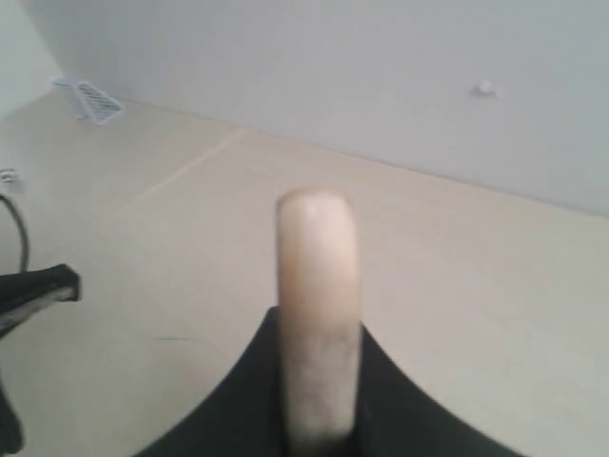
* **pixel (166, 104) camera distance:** 1.23m
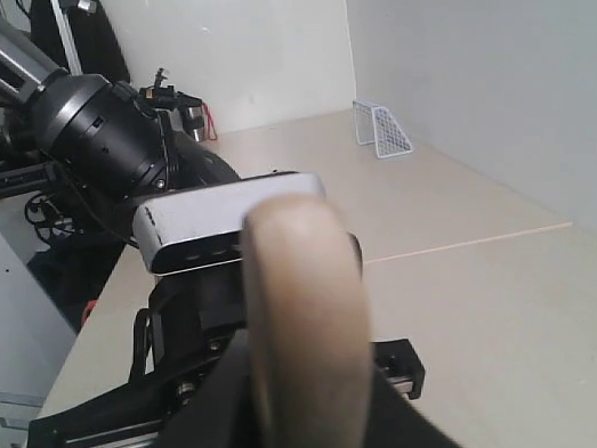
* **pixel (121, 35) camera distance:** 2.09m
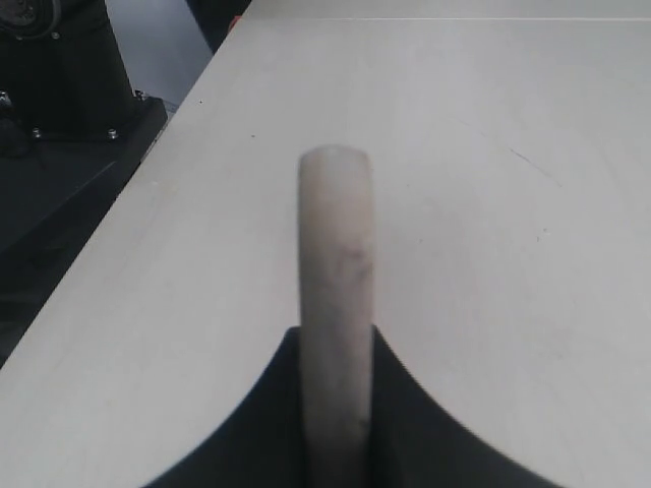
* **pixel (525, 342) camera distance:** 0.31m
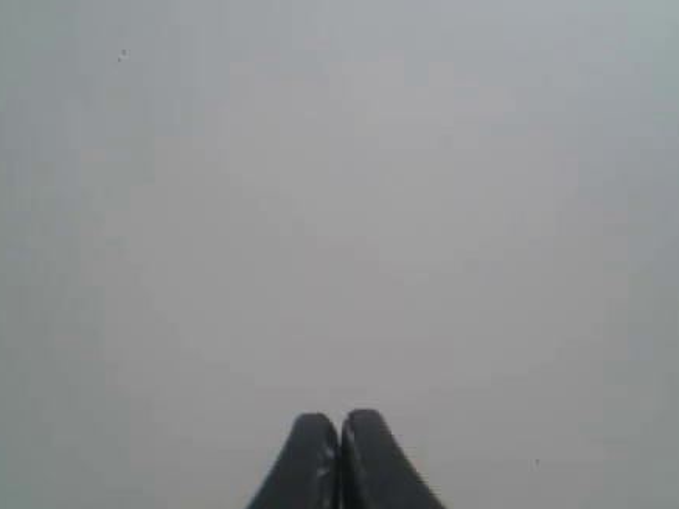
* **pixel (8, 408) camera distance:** 0.69m
